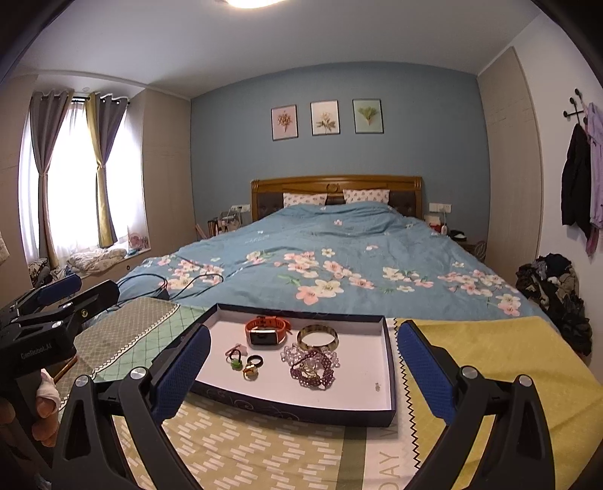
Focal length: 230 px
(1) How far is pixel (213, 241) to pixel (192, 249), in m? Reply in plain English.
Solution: The segment joining pixel (213, 241) and pixel (192, 249) has a length of 0.16 m.
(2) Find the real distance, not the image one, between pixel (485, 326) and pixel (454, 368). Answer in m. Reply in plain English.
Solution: The distance from pixel (485, 326) to pixel (454, 368) is 0.36 m.
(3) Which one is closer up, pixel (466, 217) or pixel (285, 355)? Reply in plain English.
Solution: In the comparison between pixel (466, 217) and pixel (285, 355), the closer to the camera is pixel (285, 355).
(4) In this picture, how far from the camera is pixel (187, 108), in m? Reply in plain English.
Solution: Along the camera's viewing axis, pixel (187, 108) is 2.33 m out.
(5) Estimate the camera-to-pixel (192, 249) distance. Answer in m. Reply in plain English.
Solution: Measured from the camera, pixel (192, 249) is 1.25 m away.
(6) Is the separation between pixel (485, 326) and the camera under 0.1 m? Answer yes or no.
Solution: No
